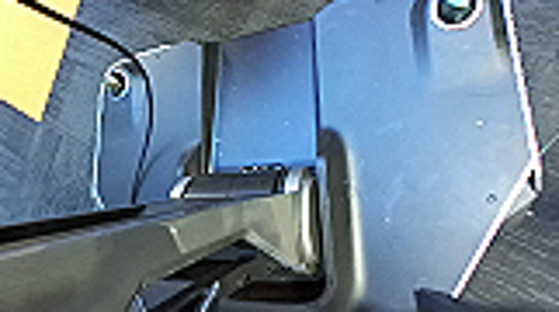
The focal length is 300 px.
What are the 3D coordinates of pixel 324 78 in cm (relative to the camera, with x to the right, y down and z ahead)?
(6.4, -11.1, 43.5)

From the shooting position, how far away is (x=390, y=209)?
0.381 meters

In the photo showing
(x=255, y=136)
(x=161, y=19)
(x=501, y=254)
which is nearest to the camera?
(x=255, y=136)

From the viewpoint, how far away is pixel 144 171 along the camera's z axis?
0.510 metres

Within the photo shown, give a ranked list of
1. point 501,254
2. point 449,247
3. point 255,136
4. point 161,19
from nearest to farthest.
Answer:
point 449,247 < point 255,136 < point 501,254 < point 161,19

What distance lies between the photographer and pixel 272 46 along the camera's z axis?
20.36 inches

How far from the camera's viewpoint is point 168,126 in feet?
1.668

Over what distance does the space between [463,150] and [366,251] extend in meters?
0.167

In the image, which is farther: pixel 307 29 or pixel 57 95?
pixel 57 95

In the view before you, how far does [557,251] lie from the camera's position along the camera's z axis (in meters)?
0.616

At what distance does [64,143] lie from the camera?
0.985 m

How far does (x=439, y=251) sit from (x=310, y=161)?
0.637 feet

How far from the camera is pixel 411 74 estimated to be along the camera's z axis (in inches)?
15.72

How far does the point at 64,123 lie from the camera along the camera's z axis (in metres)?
0.985

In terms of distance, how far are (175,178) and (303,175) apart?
0.238 m

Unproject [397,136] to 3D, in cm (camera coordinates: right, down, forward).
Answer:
(15.0, -2.4, 39.2)

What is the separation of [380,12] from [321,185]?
0.836ft

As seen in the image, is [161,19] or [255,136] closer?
[255,136]

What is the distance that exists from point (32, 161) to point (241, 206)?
3.787ft

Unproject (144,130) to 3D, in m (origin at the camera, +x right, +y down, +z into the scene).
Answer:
(-0.238, -0.046, 0.523)

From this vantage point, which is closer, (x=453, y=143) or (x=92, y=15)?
(x=453, y=143)

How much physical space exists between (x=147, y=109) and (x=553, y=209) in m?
0.796

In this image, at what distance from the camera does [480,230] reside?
348mm
